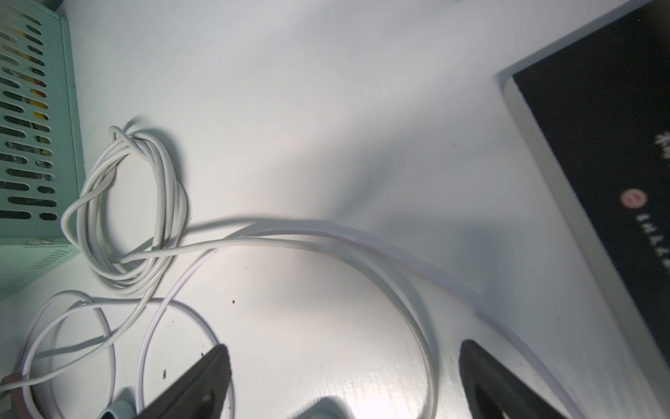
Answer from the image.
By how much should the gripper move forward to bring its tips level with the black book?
~43mm
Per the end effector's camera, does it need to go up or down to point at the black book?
up
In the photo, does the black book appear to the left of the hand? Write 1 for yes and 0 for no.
0
